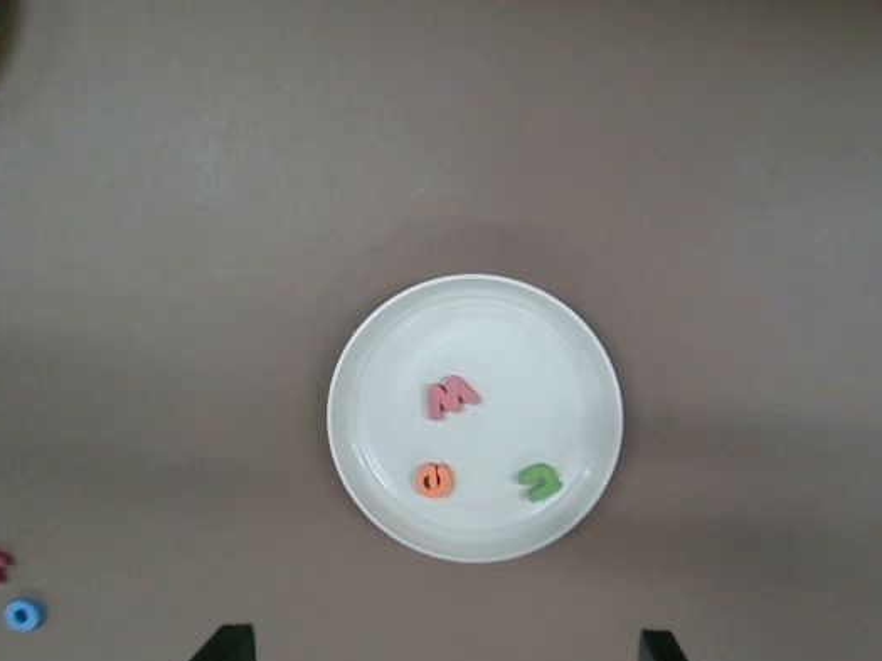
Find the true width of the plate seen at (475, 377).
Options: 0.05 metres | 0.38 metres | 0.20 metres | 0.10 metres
0.20 metres

